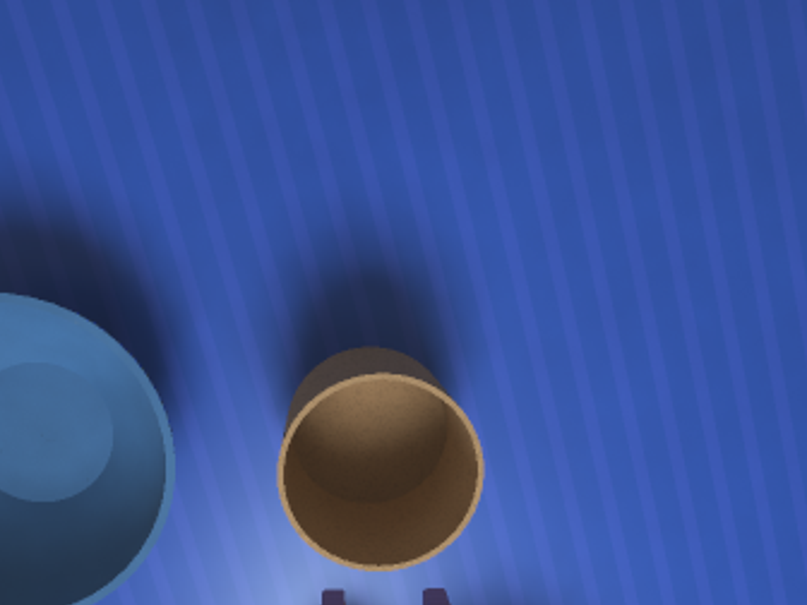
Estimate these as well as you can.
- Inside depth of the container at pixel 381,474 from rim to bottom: 6.1 cm
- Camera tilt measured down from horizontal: 79 degrees
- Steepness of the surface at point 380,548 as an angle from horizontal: 89 degrees
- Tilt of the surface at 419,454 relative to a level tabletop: 0 degrees
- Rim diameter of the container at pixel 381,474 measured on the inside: 8.4 cm
